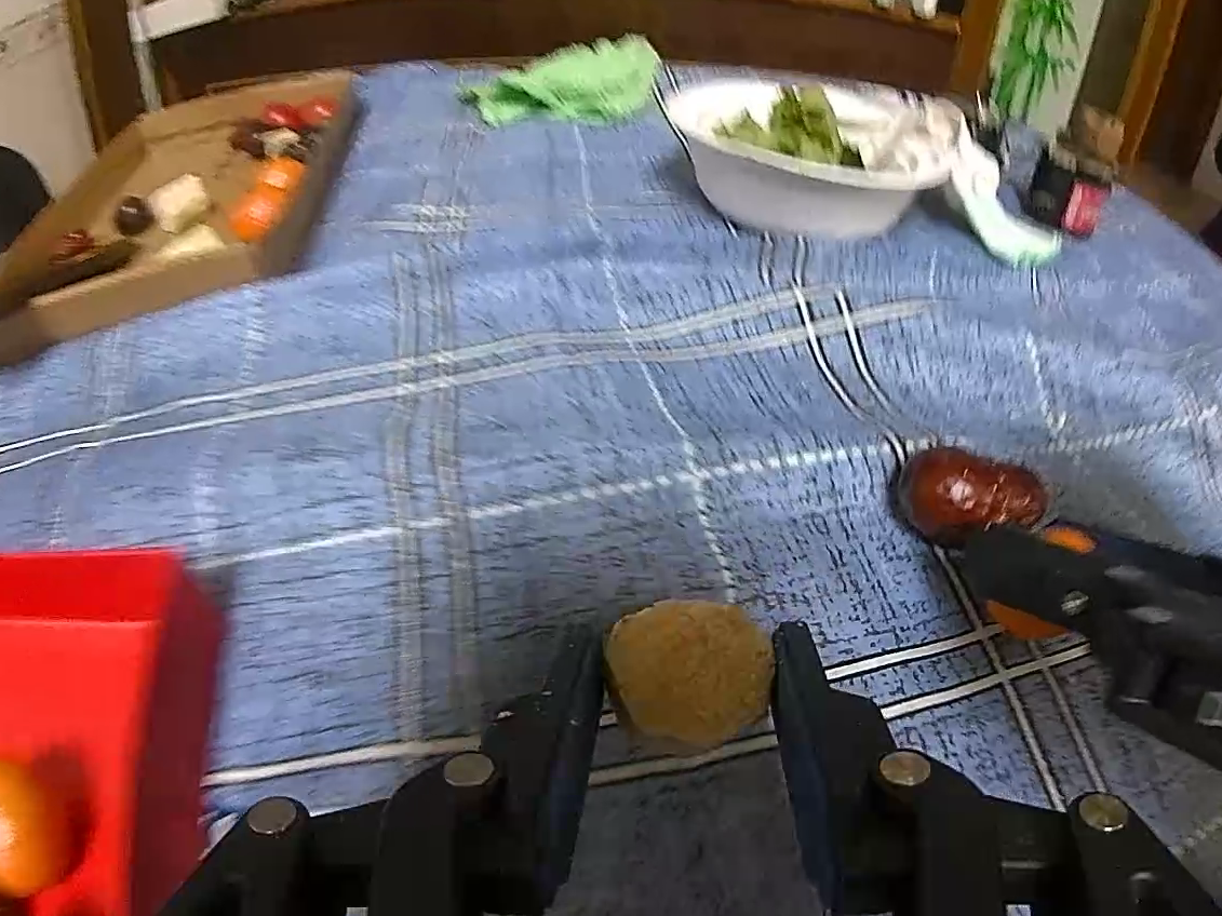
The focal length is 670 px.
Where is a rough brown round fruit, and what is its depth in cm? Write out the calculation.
Position in the image: (688, 687)
Edge pixels: (608, 683), (772, 668)
Span in the image = sqrt((772 - 608)^2 + (683 - 668)^2) = 165 px
Physical span ≈ 2.8 cm
Depth = focal length * physical span / span in the image = 670 * 2.8 / 165 = 11.4 cm
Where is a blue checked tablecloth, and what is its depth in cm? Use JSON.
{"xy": [527, 412], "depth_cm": 21.5}
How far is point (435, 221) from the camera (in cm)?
30.5
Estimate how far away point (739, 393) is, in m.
0.23
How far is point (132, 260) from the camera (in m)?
0.27
